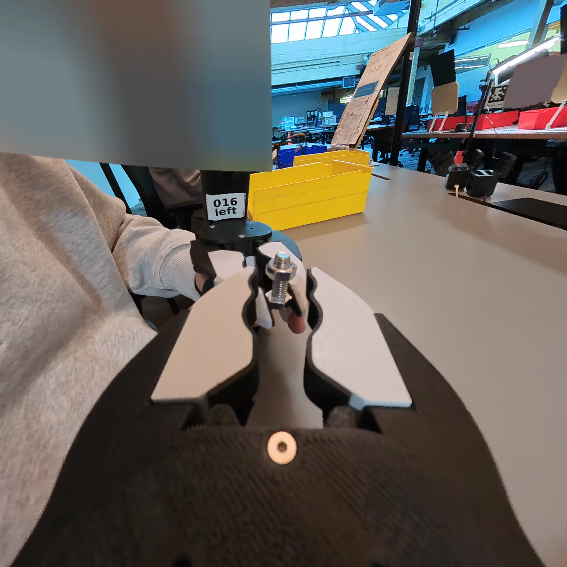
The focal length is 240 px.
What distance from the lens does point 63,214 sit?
0.802 ft

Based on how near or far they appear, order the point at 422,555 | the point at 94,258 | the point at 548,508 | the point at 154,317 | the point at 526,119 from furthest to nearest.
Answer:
1. the point at 526,119
2. the point at 154,317
3. the point at 94,258
4. the point at 548,508
5. the point at 422,555

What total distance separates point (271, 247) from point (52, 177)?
0.232m

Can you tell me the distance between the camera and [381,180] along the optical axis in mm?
883

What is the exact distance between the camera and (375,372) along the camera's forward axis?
72mm

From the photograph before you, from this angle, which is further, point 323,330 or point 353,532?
point 323,330

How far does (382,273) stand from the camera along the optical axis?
36.6 centimetres

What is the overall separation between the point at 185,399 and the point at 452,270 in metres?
0.401

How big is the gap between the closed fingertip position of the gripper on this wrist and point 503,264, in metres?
0.385

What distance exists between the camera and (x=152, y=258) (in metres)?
0.326

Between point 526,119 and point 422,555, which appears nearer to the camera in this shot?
point 422,555

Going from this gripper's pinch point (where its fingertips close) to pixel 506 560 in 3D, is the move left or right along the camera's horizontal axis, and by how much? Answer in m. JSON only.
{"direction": "right", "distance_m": 0.036}

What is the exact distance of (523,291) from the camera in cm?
29.6

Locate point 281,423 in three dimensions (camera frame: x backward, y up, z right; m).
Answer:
(-0.197, -0.117, -0.001)

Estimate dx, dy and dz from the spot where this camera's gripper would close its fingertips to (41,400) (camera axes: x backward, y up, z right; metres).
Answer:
(-0.035, -0.096, -0.184)

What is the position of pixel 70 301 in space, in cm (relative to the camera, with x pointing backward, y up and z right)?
(-22.2, -1.7, -19.8)

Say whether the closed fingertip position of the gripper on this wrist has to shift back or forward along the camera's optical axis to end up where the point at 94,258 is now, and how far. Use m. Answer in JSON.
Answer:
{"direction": "forward", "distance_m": 0.126}

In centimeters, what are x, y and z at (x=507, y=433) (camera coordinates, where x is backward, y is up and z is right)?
(-17.4, -10.9, 16.4)

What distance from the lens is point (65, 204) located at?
0.246 metres

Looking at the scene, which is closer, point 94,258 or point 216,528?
point 216,528

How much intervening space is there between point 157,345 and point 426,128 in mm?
3659

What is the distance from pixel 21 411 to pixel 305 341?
235mm

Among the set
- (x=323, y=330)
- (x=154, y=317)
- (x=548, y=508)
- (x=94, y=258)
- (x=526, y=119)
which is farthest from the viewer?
(x=526, y=119)

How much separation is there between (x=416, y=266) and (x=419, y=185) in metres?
0.545

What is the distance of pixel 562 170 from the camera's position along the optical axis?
149.6cm

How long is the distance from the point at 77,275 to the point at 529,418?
43.0 centimetres

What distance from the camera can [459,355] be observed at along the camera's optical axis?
0.759 feet
